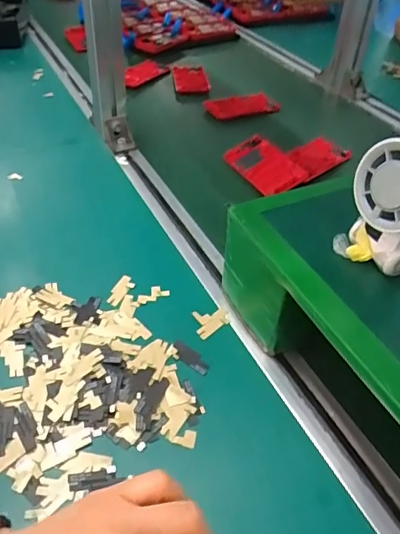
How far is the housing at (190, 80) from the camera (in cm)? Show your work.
Edges: (172, 81), (208, 81)
True span ~ 6.6 cm
Span in pixels = 208 - 172 = 36 px
Focal length ~ 470 px
Depth = focal length * true span / span in pixels = 470 * 6.6 / 36 = 86.2 cm
